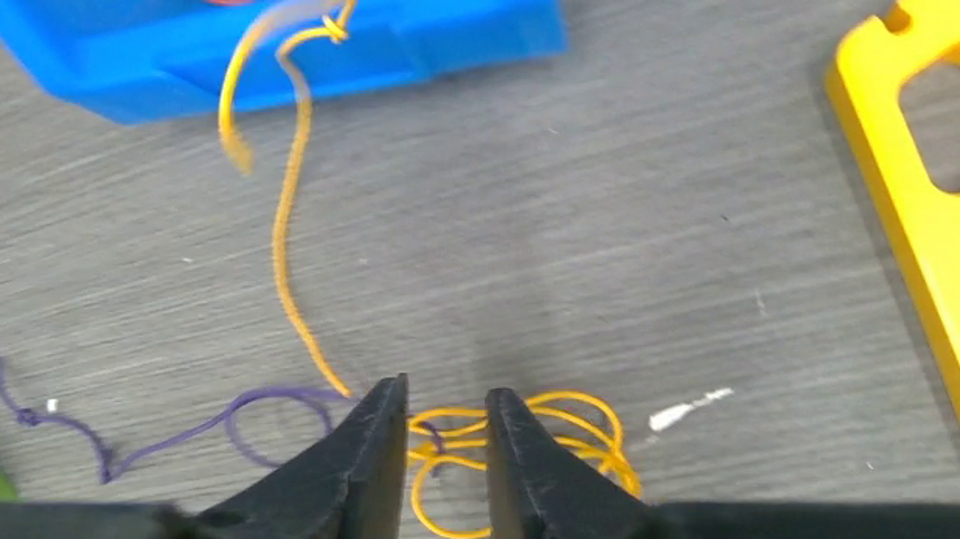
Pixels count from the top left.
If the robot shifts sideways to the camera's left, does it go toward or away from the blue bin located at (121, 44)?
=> Toward
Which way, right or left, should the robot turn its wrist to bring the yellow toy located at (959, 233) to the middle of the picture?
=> Right
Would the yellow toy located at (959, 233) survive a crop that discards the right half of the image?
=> No
